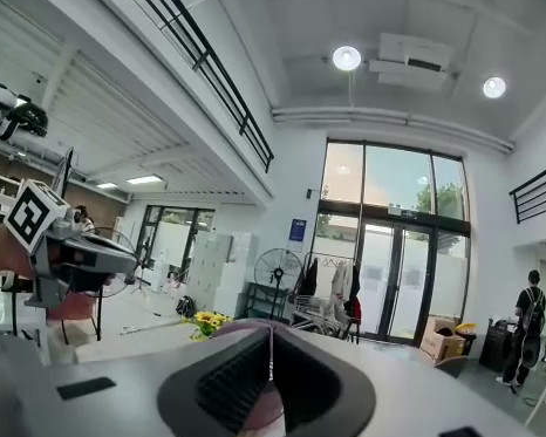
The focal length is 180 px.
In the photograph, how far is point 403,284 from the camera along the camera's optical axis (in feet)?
9.51

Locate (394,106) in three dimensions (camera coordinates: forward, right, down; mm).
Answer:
(3504, 2880, -2808)

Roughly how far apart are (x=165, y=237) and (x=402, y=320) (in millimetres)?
6487

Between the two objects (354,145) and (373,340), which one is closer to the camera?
(373,340)

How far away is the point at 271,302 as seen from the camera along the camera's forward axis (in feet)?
10.36

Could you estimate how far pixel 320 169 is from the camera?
391.6 cm

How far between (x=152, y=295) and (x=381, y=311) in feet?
17.00

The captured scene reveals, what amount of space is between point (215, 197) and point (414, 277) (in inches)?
193.91

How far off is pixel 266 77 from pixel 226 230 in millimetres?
3670

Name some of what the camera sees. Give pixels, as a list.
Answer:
- cooker (256, 408)

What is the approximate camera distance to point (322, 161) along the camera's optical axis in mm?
3958

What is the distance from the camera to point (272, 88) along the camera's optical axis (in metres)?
3.85

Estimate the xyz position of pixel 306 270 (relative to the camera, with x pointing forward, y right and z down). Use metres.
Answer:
(3.326, 0.658, 1.002)

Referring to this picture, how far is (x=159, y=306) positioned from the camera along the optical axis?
310.4 centimetres

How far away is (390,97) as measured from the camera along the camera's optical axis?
3546 millimetres

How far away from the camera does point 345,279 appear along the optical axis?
277.4cm

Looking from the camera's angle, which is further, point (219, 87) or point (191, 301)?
point (191, 301)

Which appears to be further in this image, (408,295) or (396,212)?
(396,212)
